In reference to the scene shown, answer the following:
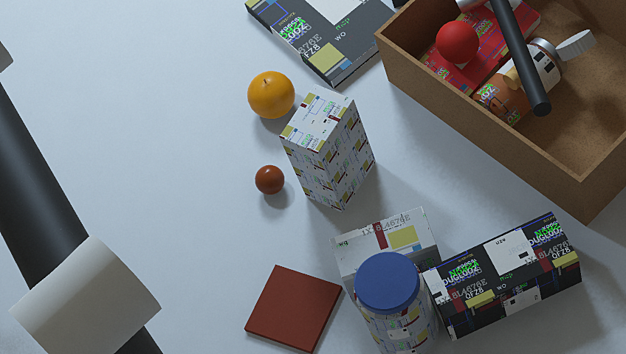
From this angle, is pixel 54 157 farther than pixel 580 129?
Yes

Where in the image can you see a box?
(384, 238)

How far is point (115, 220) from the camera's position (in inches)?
83.50

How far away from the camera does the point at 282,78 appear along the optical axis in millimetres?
2112

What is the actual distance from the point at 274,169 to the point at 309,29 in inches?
10.03

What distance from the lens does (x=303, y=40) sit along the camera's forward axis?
2183 mm

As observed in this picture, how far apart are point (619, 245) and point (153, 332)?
25.43 inches

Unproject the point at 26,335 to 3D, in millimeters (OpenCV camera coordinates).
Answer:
(-406, 225, 2057)

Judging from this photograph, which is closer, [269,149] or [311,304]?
[311,304]

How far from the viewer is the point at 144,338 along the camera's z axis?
58.64 inches

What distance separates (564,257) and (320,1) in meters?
0.600

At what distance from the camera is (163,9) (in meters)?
2.301

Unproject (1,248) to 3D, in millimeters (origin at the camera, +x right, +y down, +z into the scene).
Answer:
(-460, 105, 2141)

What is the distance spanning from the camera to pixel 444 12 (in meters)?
2.126

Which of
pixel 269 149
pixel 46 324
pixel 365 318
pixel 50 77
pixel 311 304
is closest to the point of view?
pixel 46 324

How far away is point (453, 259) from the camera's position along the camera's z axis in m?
1.889

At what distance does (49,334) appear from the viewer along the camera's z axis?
53.02 inches

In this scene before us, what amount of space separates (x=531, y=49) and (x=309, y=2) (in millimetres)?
375

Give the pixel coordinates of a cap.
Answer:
(576, 45)
